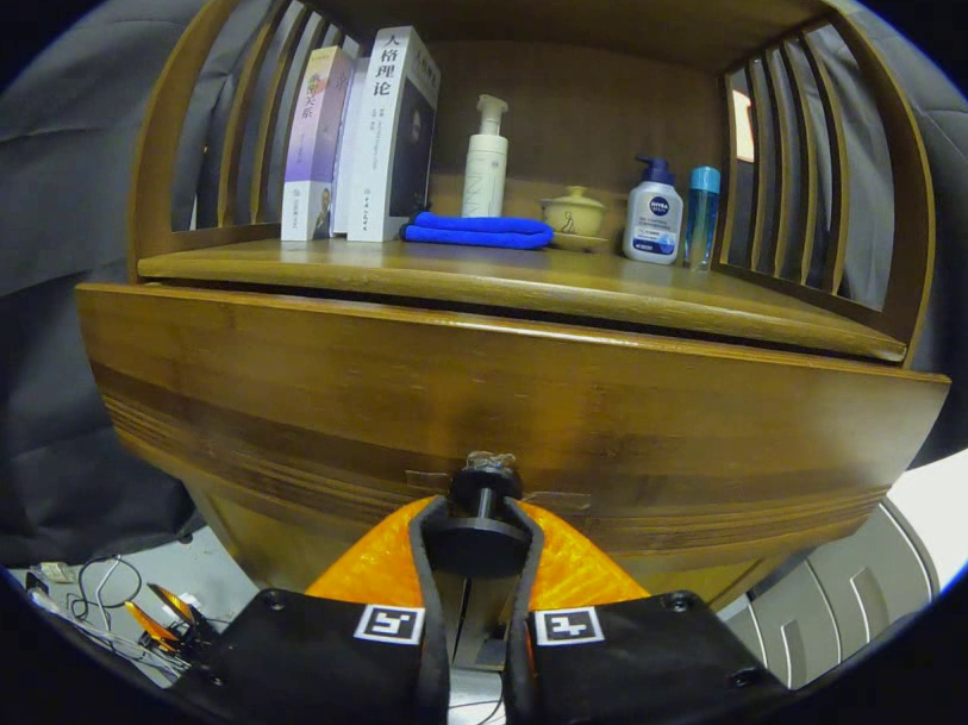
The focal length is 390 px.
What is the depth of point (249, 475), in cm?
18.8
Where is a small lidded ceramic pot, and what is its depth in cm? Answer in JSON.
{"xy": [575, 216], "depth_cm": 38.2}
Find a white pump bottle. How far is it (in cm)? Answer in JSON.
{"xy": [487, 158], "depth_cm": 36.2}
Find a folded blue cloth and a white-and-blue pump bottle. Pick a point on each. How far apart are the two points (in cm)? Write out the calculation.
Folded blue cloth: pixel (478, 230), depth ≈ 33.9 cm
White-and-blue pump bottle: pixel (656, 213), depth ≈ 37.4 cm
Gap across the image ≈ 19.9 cm
Depth gap = 37.4 − 33.9 = 3.5 cm
Total distance = √(gap across the image² + depth gap²) = √(19.9² + 3.5²) = 20.2 cm
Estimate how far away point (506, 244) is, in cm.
33.9
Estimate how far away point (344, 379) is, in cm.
15.4
